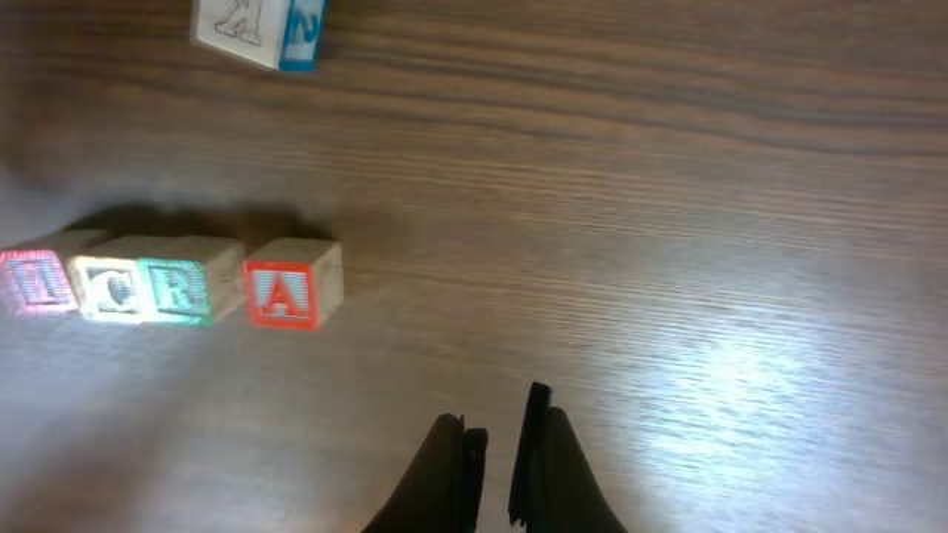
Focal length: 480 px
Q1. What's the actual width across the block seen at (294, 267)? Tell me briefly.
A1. The block seen at (294, 267): about 0.040m.

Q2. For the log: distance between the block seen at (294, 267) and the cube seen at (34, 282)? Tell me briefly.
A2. Somewhere around 0.123m.

